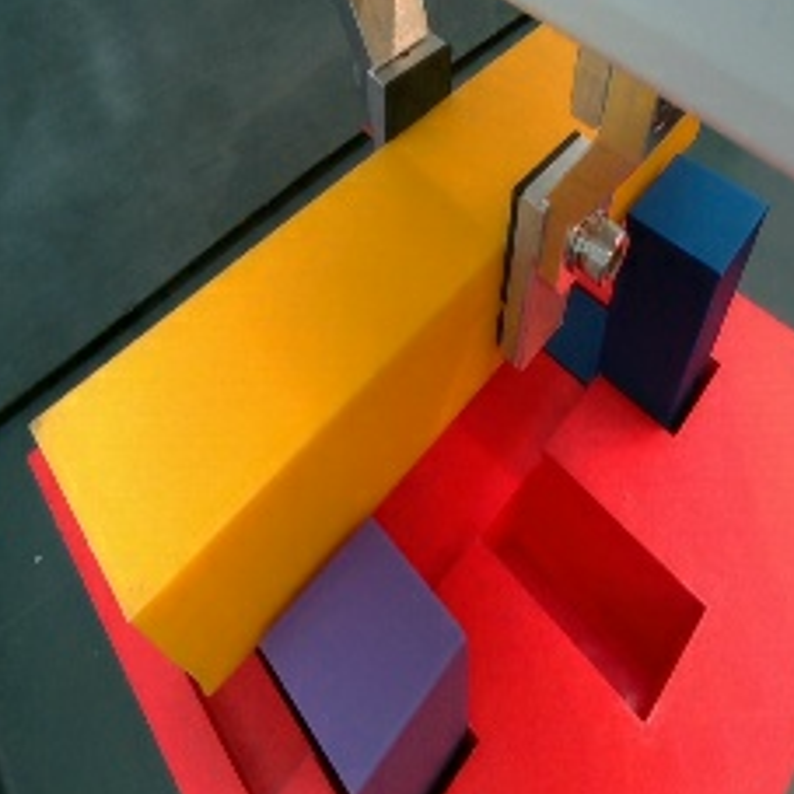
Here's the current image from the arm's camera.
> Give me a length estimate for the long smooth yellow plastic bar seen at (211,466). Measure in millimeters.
140 millimeters.
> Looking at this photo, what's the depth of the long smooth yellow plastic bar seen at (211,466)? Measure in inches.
4 inches.
